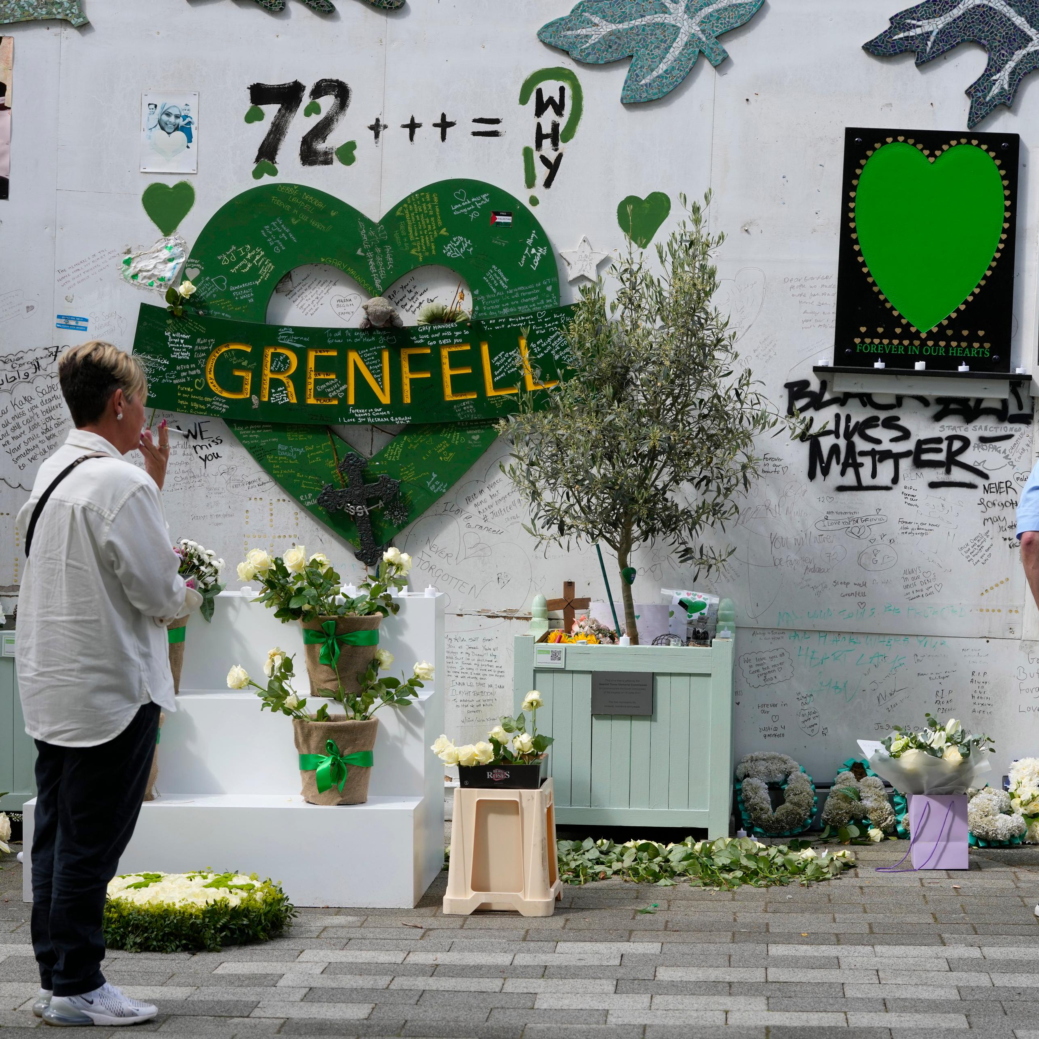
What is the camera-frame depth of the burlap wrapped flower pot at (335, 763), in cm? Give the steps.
Edge pixels: (335, 721), (335, 805)
Real span across the view ≈ 28.2 cm
Apparent span = 805 - 721 = 84 px
Focal length ≈ 1510 px
Depth = focal length * real span / apparent span = 1510 * 28.2 / 84 = 506.9 cm
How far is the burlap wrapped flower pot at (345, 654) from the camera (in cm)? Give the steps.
Edge pixels: (298, 623), (380, 623)
Real span across the view ≈ 28.0 cm
Apparent span = 380 - 298 = 82 px
Depth = focal length * real span / apparent span = 1510 * 28.0 / 82 = 515.6 cm
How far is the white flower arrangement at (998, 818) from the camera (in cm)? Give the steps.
Edge pixels: (967, 822), (1025, 822)
Real span across the view ≈ 22.9 cm
Apparent span = 1025 - 967 = 58 px
Depth = focal length * real span / apparent span = 1510 * 22.9 / 58 = 596.2 cm
